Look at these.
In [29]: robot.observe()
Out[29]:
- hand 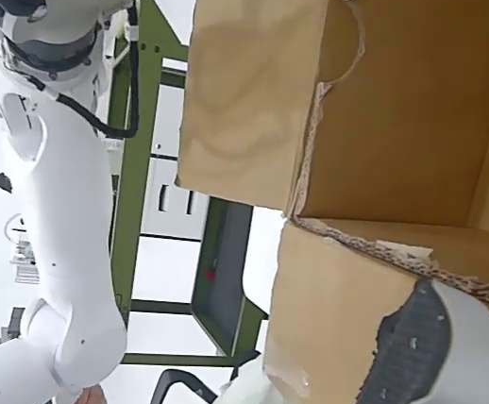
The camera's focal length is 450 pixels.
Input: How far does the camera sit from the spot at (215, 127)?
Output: 37.0 cm.
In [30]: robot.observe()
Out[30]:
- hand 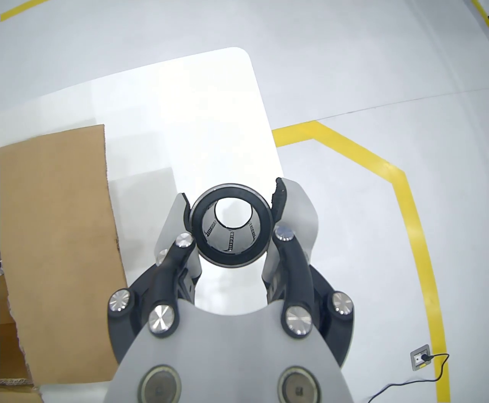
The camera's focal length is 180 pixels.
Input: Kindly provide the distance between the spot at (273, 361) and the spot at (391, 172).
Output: 119.7 cm.
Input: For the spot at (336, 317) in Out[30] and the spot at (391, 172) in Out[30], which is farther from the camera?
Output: The spot at (391, 172) in Out[30].
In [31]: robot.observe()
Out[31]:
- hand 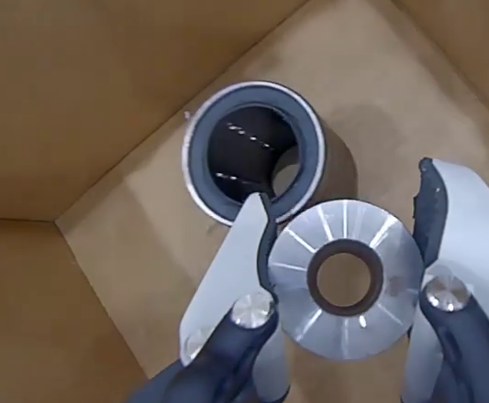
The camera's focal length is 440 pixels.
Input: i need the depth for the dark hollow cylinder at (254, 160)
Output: 18.0 cm.
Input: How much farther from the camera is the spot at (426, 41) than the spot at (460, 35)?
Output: 3.7 cm.
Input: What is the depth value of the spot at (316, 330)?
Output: 10.6 cm.
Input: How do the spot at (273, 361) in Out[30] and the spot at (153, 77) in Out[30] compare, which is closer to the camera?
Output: The spot at (273, 361) in Out[30].
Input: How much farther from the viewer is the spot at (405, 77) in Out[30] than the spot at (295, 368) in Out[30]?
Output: 97.9 cm.
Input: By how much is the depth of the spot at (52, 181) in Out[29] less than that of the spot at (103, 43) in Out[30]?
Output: 62.8 cm.
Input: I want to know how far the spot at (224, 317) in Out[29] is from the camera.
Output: 118.7 cm.
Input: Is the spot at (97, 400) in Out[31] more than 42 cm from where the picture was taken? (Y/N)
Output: N.
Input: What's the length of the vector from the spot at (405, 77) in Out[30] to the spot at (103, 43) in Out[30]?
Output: 183.3 cm.
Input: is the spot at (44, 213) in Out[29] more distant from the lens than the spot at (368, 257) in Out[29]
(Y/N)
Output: Y.
